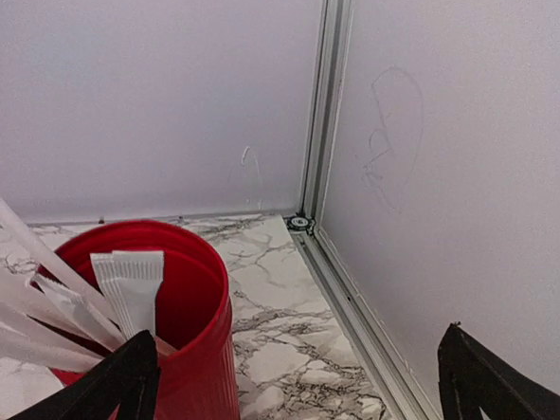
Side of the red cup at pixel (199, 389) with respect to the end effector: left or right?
With respect to the fingers, the red cup at pixel (199, 389) is located on the left.
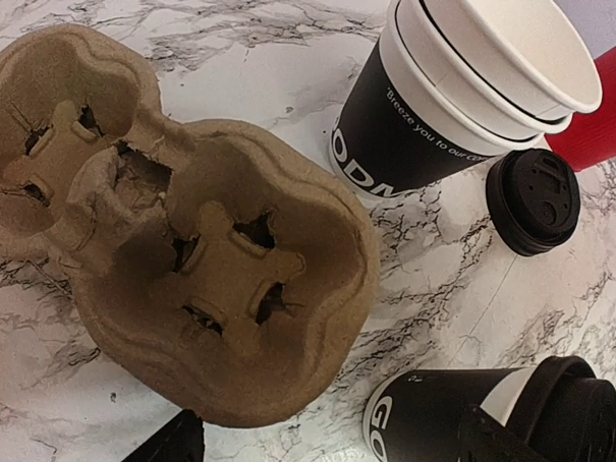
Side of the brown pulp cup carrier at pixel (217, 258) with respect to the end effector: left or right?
With respect to the fingers, the brown pulp cup carrier at pixel (217, 258) is located on the left.
